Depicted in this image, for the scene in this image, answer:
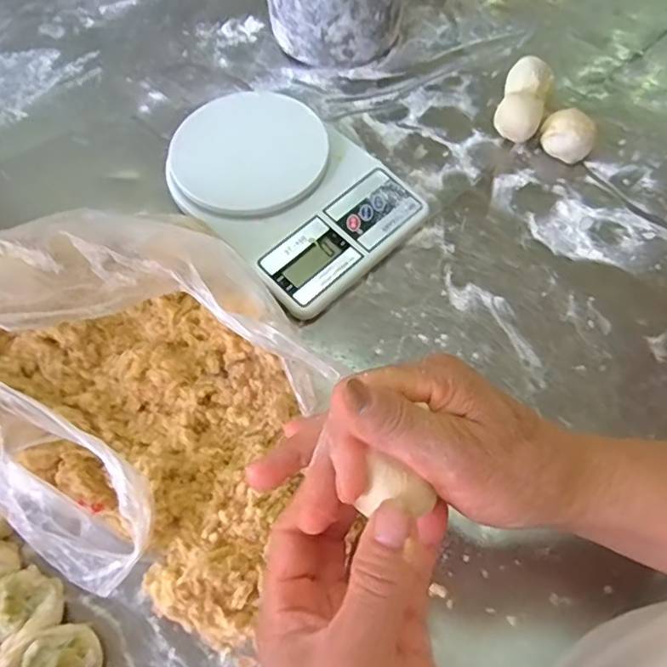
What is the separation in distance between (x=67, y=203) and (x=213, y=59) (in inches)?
8.67

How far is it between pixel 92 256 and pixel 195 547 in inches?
7.65

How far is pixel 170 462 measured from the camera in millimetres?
379

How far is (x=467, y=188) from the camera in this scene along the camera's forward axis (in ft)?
1.689

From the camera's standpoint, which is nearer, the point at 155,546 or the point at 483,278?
the point at 155,546

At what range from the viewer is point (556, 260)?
478mm

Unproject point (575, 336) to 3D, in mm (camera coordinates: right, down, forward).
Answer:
(188, 2, 445)

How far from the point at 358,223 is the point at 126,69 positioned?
1.057ft

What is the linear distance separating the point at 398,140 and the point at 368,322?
0.194 meters

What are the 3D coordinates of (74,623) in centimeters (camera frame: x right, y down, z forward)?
(-15.9, 17.8, 35.2)

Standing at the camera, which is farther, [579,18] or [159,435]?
[579,18]

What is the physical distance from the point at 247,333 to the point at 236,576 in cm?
14.5

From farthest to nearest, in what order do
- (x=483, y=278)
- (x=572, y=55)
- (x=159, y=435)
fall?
(x=572, y=55) → (x=483, y=278) → (x=159, y=435)

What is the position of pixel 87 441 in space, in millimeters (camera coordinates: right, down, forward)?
(-146, 64, 339)

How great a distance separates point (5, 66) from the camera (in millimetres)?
596

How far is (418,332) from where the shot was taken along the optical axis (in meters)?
0.451

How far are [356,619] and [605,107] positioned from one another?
536 mm

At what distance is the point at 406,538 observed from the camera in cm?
23.6

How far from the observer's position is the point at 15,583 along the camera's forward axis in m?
0.352

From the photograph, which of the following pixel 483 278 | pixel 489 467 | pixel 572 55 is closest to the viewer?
pixel 489 467

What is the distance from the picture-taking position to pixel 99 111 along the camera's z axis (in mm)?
569

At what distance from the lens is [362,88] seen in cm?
57.4
